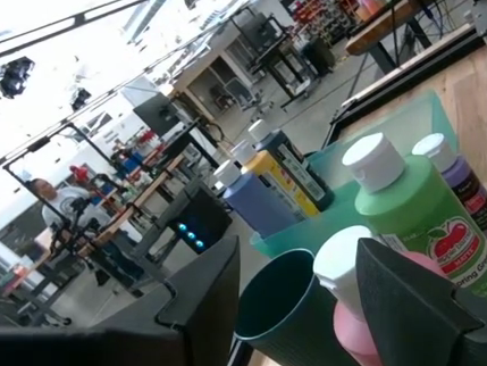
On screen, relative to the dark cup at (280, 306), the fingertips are higher.
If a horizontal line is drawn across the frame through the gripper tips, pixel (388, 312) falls below it.
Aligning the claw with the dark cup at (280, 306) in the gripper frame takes 0 in to the left and 5 in down.
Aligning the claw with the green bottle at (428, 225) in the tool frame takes 3 in to the right and 1 in down.
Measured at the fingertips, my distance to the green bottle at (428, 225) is 4 in.
